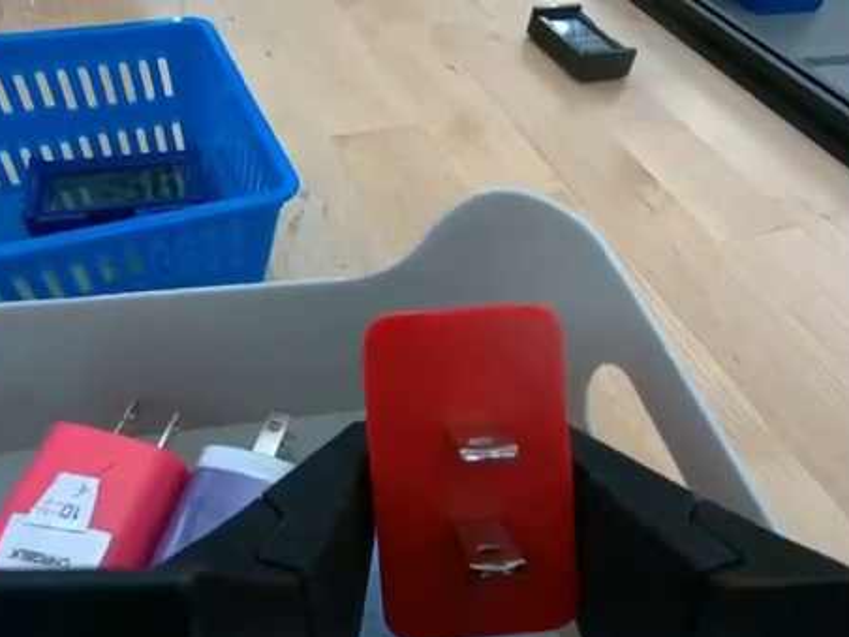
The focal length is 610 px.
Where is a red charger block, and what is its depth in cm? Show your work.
Pixel: (83, 517)
Edge pixels: (16, 484), (153, 547)
Size in the image = √((153 - 16)² + (547 - 484)²) = 151 px
True size ≈ 3.3 cm
Distance from the camera = focal length × true size / size in the image = 610 × 3.3 / 151 = 13.3 cm
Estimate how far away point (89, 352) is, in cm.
15.0
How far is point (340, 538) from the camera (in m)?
0.072
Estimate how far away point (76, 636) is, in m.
0.035
